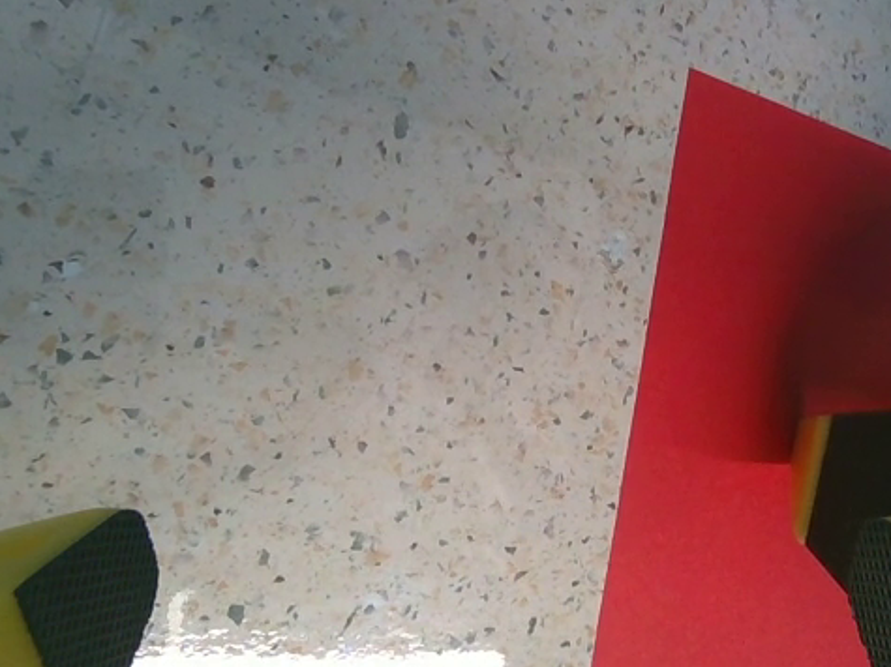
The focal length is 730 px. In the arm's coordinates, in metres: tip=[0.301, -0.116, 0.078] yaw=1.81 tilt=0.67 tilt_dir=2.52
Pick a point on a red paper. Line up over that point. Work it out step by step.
Red paper: at (839, 276)
Going straight down, the gripper lands at: (332, 428)
Error right in the picture ≈ 0.163 m
Error up in the picture ≈ 0.028 m
Picture right, in the arm's axes = (cos(yaw), sin(yaw)) = (cos(1.81), sin(1.81)) = (-0.237, 0.972)
Picture up, in the arm's axes = (-sin(yaw), cos(yaw)) = (-0.972, -0.237)
Move = error right × picture right + error up × picture up = 0.163 × (-0.237, 0.972) + 0.028 × (-0.972, -0.237) = (-0.066, 0.152) m
Target = tip + move = (0.301, -0.116) + (-0.066, 0.152) = (0.235, 0.036) m
Distance to move = √((-0.066)² + 0.152²) = 0.166 m
Lined up already (within 0.02 m)? 0.166 ≥ 0.02, so no
